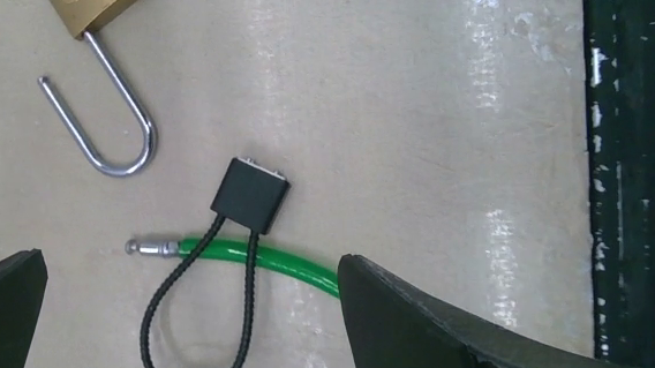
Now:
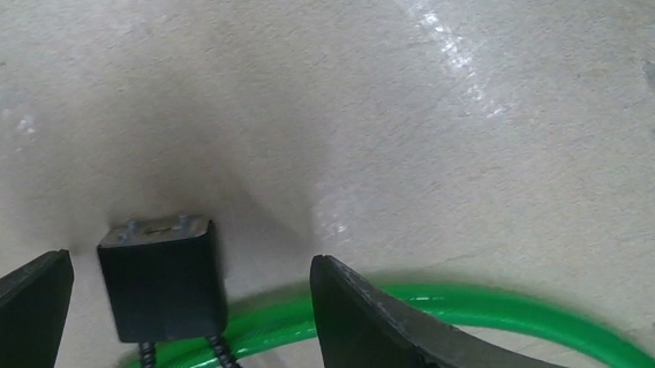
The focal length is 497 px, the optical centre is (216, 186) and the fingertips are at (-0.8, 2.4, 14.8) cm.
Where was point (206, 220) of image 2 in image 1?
[288, 180]
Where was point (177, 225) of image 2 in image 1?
[273, 172]
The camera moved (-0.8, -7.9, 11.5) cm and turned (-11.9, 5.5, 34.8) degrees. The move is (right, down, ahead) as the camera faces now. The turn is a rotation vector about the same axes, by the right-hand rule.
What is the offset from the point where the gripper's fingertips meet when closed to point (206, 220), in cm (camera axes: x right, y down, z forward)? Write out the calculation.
In image 1: (288, 180)
Lens distortion: small
With the camera's turn undone = (288, 180) rotated by (11.9, -5.5, -34.8) degrees = (196, 55)
Shift in y = 55 − 220 = -165 px
Pixels from centre = 55 − 186 = -131 px
Depth = (focal length × move down − pixels from centre × move ahead) / shift = (497 × (-7.9) − (-131) × 11.5) / (-165) = (-3926.3 − (-1506.5)) / (-165) = -2419.8 / (-165) = 14.7 cm
Right of the camera = (x − centre x) × depth / focal length = (206 − 216) × 14.7 / 497 = -0.3 cm
Down from the camera = (y − centre y) × depth / focal length = (220 − 186) × 14.7 / 497 = 1.0 cm
Offset = (right, down, depth) − fingertips = (-0.3, 1.0, 14.7) − (-0.8, 2.4, 14.8) = (0.5, -1.4, -0.1) cm
Would the fingertips close on that exact spot? maybe
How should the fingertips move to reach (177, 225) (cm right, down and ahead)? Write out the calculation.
In image 1: (273, 172)
Lens distortion: small
With the camera's turn undone = (273, 172) rotated by (11.9, -5.5, -34.8) degrees = (179, 56)
Shift in y = 56 − 225 = -169 px
Pixels from centre = 56 − 186 = -130 px
Depth = (focal length × move down − pixels from centre × move ahead) / shift = (497 × (-7.9) − (-130) × 11.5) / (-169) = (-3926.3 − (-1495)) / (-169) = -2431.3 / (-169) = 14.4 cm
Right of the camera = (x − centre x) × depth / focal length = (177 − 216) × 14.4 / 497 = -1.1 cm
Down from the camera = (y − centre y) × depth / focal length = (225 − 186) × 14.4 / 497 = 1.1 cm
Offset = (right, down, depth) − fingertips = (-1.1, 1.1, 14.4) − (-0.8, 2.4, 14.8) = (-0.3, -1.3, -0.4) cm
Would the fingertips close on that exact spot? maybe
